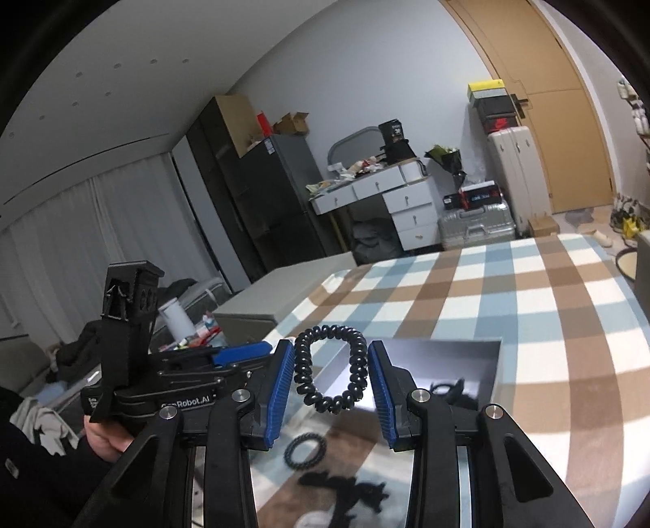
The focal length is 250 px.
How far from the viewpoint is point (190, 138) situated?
2400mm

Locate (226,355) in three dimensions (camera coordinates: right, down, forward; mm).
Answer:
(-99, 69, 214)

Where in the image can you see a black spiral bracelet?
(331, 367)

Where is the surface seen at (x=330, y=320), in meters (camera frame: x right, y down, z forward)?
(-0.003, 0.079, 0.518)

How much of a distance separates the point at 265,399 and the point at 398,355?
22.2cm

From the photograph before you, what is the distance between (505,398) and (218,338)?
1002 millimetres

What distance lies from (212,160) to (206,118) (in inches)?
21.00

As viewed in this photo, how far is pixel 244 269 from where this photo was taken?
2981 mm

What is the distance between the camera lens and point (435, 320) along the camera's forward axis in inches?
14.25

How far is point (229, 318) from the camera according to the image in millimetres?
737

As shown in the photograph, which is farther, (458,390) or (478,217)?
(478,217)

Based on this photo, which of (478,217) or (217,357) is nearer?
(217,357)

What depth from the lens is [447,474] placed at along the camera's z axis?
0.04 meters

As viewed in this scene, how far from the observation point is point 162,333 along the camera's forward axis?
1292mm

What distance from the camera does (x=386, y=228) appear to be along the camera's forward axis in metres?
2.02

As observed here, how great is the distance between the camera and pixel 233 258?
297.5cm

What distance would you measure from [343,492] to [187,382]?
0.500ft
